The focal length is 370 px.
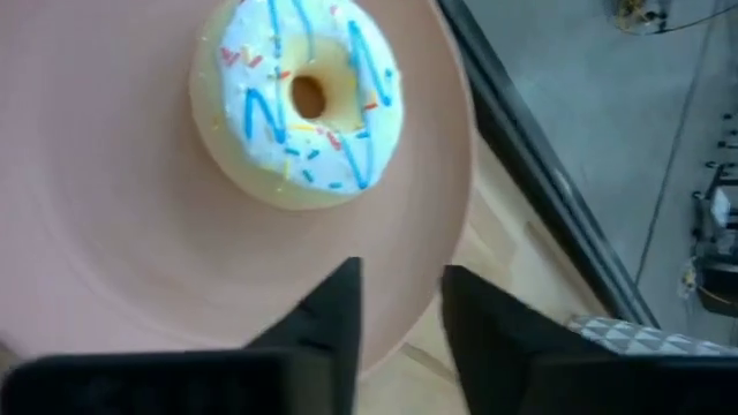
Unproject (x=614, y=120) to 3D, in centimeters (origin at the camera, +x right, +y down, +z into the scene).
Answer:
(153.1, -57.6, 234.1)

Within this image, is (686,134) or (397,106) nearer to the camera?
(397,106)

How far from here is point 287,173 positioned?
4.93 inches

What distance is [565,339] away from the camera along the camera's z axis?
0.205 feet

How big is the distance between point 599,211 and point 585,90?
73.6 centimetres

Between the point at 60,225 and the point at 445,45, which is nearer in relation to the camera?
the point at 60,225

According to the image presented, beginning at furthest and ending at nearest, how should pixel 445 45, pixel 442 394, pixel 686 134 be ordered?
pixel 686 134
pixel 442 394
pixel 445 45

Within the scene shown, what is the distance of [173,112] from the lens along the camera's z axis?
0.448 ft

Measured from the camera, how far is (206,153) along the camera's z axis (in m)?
0.144

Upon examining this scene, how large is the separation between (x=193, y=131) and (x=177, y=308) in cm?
6.6

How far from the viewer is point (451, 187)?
20.2cm

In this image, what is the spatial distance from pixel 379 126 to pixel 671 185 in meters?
3.695

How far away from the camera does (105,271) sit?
12.4 centimetres

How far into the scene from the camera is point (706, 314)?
11.266 ft

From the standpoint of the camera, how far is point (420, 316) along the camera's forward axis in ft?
0.619

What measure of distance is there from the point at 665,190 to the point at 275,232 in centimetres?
358.9

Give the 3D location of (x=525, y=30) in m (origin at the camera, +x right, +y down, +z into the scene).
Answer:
(0.720, -0.850, 1.740)

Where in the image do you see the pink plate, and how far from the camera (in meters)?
[104, 231], 0.125 meters
